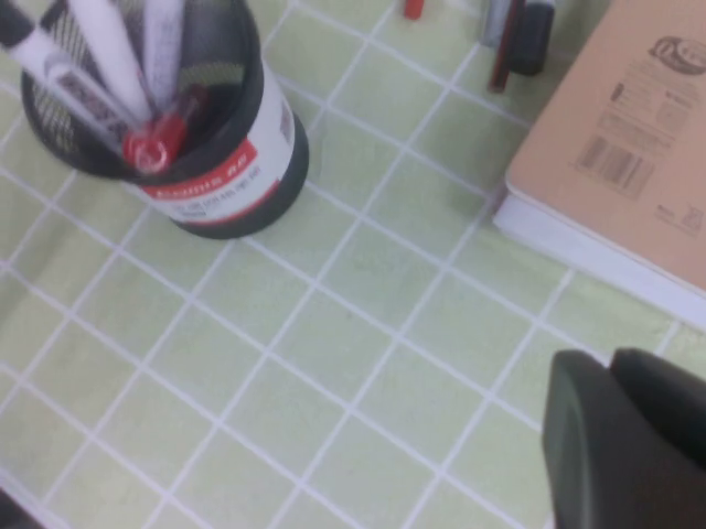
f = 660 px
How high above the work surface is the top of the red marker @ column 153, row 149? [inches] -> 3.8 in
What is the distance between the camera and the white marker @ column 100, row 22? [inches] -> 9.6 in
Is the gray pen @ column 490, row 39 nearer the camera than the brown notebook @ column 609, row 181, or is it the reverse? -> the brown notebook
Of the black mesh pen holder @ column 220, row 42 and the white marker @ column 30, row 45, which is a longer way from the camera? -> the black mesh pen holder
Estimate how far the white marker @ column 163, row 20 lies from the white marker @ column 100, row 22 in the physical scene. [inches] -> 0.9 in
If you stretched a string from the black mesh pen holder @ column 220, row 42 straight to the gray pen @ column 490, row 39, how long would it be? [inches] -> 5.2 in
